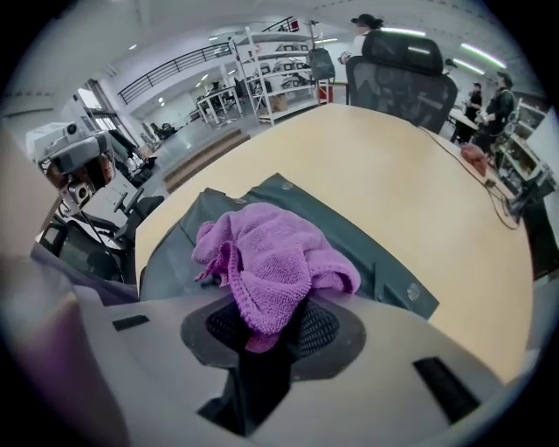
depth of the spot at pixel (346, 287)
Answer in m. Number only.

0.087

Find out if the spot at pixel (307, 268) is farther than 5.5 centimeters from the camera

Yes

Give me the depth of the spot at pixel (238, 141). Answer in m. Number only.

2.235

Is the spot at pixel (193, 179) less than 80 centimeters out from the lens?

Yes

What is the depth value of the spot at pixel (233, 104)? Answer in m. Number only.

3.617

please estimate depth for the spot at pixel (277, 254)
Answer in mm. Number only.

88

